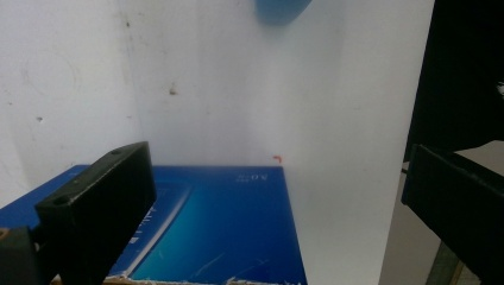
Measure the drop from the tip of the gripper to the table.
The drop is 6.6 inches.
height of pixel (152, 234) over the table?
Its height is 4.7 inches.
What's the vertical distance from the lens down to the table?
The camera is at 10.7 inches.
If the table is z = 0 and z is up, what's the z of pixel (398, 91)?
It's 0.0 inches up.
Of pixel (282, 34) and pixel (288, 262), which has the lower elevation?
It's pixel (282, 34).
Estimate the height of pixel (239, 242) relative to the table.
Its height is 5.0 inches.
